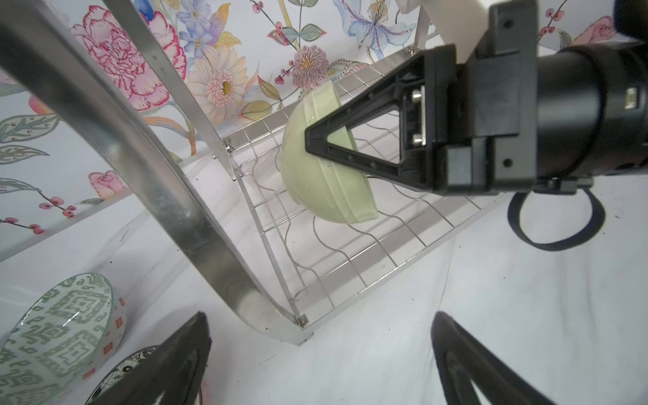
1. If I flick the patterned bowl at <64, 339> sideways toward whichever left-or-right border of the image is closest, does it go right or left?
Left
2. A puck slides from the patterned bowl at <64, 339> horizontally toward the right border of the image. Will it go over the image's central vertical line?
Yes
